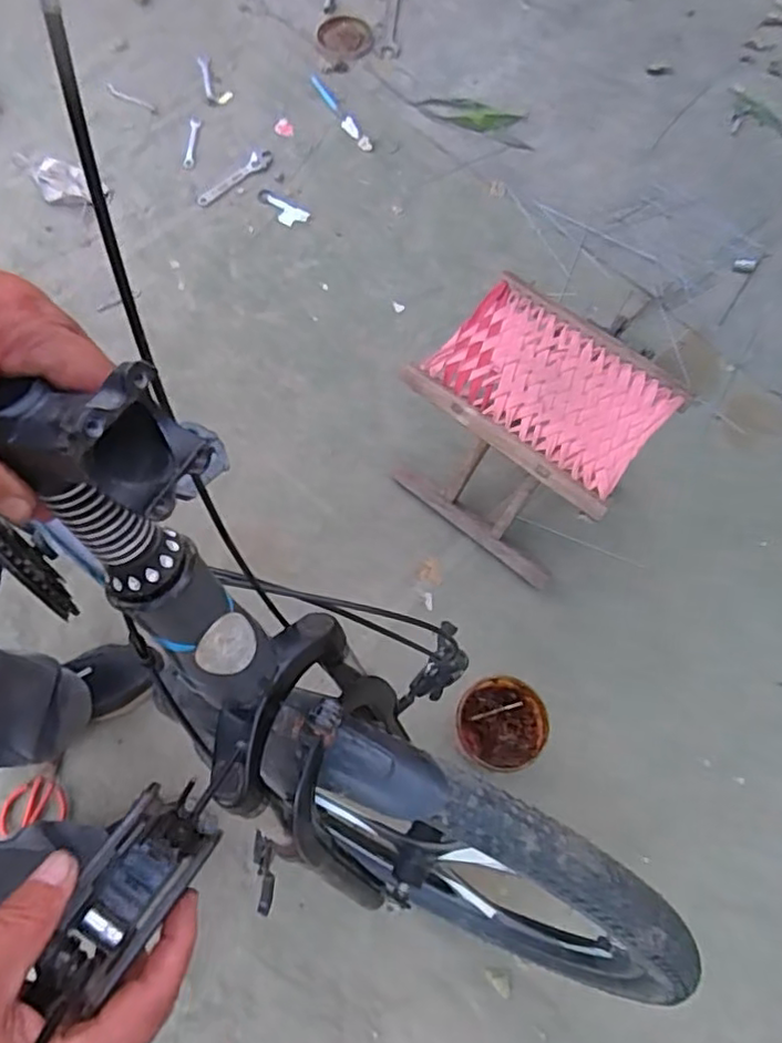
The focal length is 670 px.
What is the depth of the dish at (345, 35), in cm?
148.9
